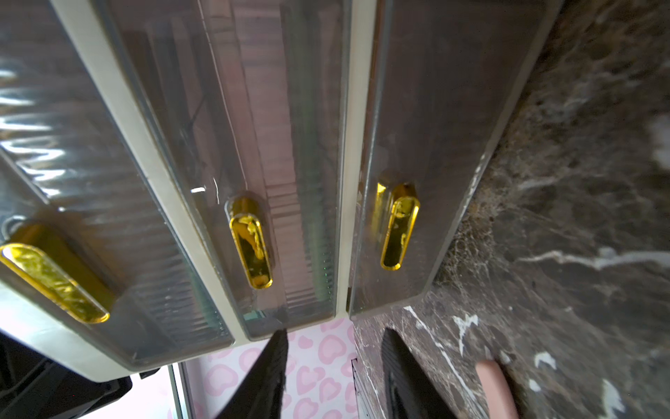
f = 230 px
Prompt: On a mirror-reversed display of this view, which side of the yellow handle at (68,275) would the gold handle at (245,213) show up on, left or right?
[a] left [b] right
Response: [a]

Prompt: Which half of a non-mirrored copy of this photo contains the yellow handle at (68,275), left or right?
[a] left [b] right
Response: [a]

